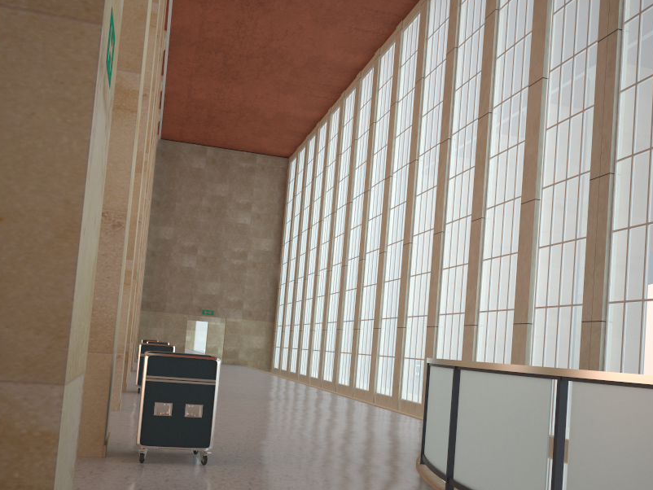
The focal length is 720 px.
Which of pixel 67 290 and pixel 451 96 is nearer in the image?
pixel 67 290

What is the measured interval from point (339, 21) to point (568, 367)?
22799 millimetres

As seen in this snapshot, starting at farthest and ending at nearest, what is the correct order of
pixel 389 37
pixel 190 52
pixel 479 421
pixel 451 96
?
pixel 190 52 > pixel 389 37 > pixel 451 96 > pixel 479 421

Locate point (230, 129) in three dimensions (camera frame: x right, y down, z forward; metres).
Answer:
(-7.07, -8.41, 54.05)

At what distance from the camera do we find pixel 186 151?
5843cm

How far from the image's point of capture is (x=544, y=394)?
24.4ft

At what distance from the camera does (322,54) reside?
128 ft

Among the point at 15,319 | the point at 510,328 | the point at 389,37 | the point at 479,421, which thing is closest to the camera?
the point at 15,319

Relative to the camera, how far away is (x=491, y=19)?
24.7 m

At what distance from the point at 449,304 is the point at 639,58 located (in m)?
11.1

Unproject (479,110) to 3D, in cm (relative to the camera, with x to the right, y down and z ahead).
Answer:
(519, -453, 2463)

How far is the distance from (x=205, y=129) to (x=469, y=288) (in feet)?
115

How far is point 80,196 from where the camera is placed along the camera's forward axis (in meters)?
4.13

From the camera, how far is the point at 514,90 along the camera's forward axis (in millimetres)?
22687

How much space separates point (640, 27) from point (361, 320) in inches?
835

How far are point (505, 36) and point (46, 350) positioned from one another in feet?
73.4

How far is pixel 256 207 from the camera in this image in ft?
195

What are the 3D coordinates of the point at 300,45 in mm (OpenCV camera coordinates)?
(-1352, -10254, 38317)

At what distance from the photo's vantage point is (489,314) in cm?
2230

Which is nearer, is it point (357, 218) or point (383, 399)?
point (383, 399)

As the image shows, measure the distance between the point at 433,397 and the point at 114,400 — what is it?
28.6ft

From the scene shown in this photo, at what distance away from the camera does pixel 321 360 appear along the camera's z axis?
1654 inches

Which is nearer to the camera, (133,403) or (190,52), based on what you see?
(133,403)
